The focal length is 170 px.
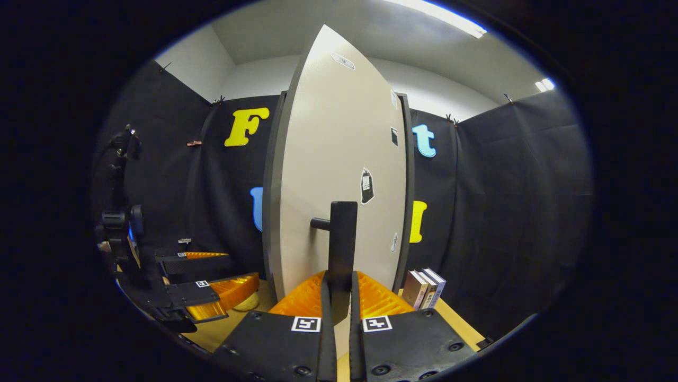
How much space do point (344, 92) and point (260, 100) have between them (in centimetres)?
109.9

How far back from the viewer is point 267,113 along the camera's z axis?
2.995 ft

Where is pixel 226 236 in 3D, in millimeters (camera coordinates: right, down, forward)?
(-693, 288, 839)

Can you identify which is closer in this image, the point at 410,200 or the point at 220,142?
the point at 410,200

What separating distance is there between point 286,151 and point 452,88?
2.164m

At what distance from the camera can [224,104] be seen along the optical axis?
0.886 metres

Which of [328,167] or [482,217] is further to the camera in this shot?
[482,217]

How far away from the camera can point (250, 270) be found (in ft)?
2.785

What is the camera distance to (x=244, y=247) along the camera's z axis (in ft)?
2.789

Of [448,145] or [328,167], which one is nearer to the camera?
[328,167]

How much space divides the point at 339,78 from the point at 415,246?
3.692 feet

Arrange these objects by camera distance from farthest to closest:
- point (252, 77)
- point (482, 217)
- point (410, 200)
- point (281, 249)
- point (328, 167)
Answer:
point (252, 77) → point (482, 217) → point (410, 200) → point (328, 167) → point (281, 249)

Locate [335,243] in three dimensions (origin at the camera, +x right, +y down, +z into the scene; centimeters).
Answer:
(-0.3, 4.1, 12.1)

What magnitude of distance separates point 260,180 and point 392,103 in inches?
31.63

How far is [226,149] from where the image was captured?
2.866 feet

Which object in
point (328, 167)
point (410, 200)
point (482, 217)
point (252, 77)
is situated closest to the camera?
point (328, 167)

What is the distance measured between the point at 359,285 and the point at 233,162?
105.6cm

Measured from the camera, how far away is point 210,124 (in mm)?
862

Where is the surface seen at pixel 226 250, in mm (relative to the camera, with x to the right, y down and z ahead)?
(-704, 387, 834)

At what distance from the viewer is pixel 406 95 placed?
417mm

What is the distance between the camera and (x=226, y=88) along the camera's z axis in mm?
905

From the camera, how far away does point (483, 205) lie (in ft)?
2.638

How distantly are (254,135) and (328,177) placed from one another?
98.5 cm
